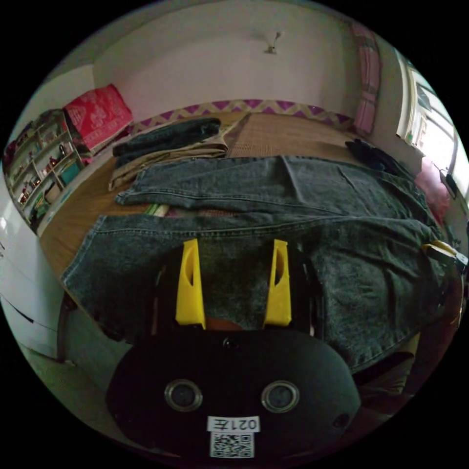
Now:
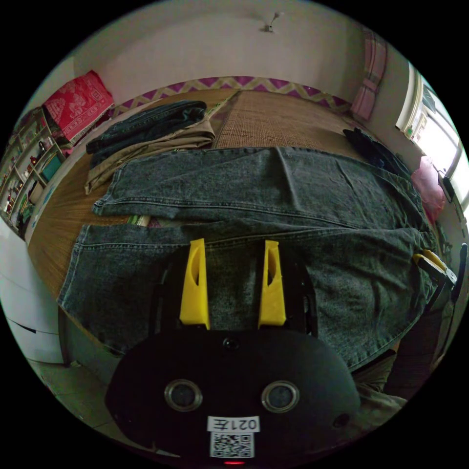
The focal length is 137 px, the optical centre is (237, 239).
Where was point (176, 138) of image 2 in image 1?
[194, 149]
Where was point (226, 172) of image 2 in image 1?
[237, 172]
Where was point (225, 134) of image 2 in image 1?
[237, 147]
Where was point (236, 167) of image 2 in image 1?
[246, 169]
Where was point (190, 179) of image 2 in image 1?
[206, 176]
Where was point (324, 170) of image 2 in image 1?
[326, 173]
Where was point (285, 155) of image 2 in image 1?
[289, 161]
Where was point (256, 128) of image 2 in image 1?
[264, 143]
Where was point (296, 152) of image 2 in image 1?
[299, 159]
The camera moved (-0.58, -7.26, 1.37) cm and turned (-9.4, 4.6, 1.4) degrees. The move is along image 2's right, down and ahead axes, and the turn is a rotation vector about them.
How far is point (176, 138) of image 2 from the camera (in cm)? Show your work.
Match in image 1: (194, 149)
Lens distortion: too large to triangulate
Depth by eye ≈ 34.1 cm
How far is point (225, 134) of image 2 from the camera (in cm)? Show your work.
Match in image 1: (237, 147)
Lens distortion: too large to triangulate
Depth by eye ≈ 40.1 cm
